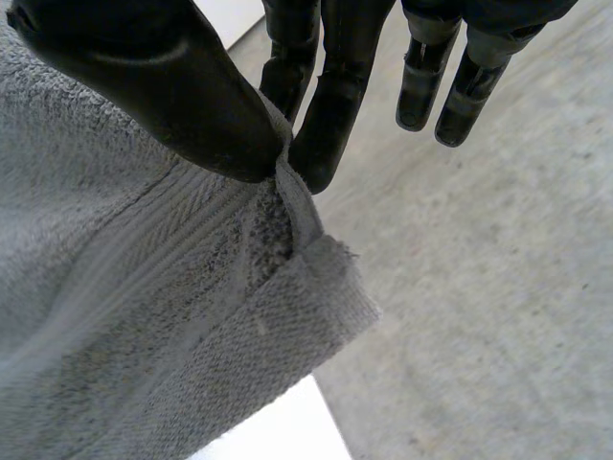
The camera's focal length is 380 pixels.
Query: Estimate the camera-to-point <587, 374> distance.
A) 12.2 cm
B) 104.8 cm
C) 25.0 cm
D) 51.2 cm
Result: D
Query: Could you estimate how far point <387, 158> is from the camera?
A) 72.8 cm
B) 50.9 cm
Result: A
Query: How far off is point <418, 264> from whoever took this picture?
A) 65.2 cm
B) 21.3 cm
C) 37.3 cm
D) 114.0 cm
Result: A
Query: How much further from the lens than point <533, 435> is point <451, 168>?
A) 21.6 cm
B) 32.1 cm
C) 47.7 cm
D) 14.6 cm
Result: D
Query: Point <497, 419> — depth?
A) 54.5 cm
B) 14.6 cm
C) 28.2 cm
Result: A
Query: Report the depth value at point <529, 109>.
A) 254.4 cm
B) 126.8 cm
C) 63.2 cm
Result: C
